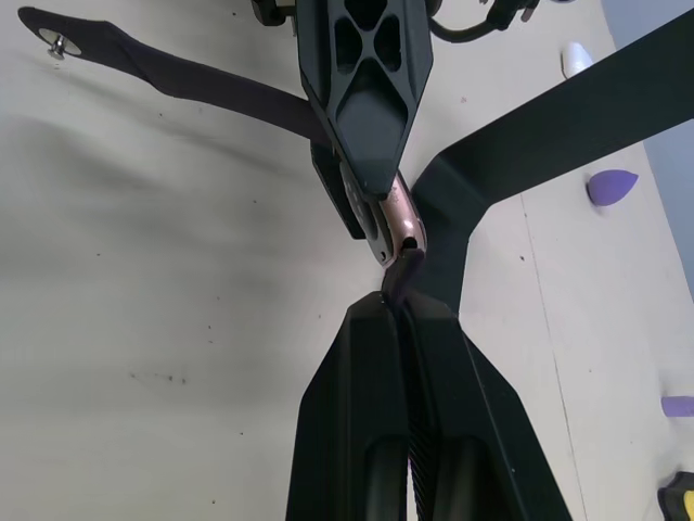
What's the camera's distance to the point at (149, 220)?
5.9 inches
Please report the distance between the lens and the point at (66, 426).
4.8 inches
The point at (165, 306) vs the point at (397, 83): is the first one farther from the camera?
yes
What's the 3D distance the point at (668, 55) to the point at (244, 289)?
7.1 inches
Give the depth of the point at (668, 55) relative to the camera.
6.0 inches
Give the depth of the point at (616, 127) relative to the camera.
7.2 inches
